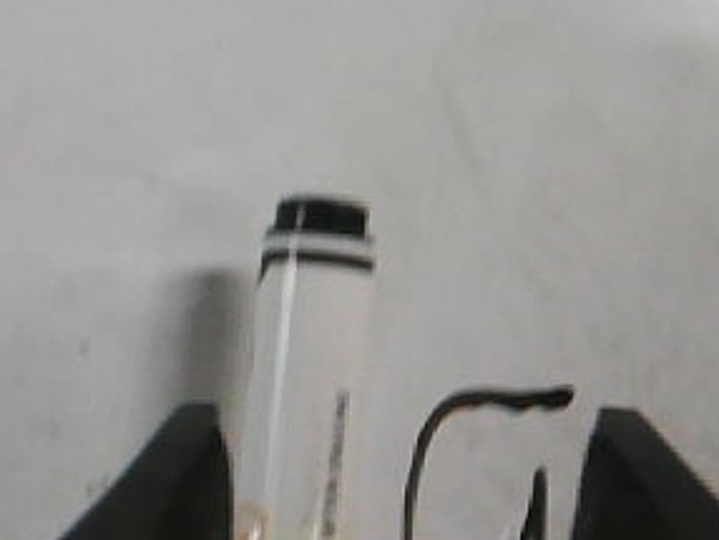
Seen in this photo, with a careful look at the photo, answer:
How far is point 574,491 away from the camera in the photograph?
230 millimetres

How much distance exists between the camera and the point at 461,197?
0.702 ft

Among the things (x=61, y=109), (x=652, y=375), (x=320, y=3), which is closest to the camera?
(x=61, y=109)

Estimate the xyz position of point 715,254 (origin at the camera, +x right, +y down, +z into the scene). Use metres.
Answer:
(0.075, -0.003, 0.259)

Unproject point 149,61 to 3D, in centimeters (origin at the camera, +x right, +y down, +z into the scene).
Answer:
(-3.0, -3.0, 17.6)

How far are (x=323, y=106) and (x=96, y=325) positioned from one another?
0.051m

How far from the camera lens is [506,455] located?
21.9 cm

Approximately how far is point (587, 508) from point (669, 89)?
0.156 meters

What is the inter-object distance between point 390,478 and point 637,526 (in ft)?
0.355

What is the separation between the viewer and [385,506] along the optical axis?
202mm

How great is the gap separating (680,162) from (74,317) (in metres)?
0.137

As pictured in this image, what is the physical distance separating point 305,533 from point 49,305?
1.77 inches

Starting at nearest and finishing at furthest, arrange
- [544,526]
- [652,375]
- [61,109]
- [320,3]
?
[61,109]
[320,3]
[544,526]
[652,375]

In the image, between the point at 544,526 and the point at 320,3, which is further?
the point at 544,526

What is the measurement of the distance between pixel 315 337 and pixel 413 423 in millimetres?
44

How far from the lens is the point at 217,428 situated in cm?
10.7

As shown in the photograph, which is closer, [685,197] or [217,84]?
[217,84]

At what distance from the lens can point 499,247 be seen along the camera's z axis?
219 millimetres

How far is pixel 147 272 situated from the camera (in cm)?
17.6

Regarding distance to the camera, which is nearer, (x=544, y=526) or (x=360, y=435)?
(x=360, y=435)

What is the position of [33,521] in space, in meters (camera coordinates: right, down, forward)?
(-0.042, 0.032, 0.166)

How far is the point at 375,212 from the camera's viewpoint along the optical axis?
0.663 feet

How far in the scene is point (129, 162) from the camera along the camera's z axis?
0.573 feet
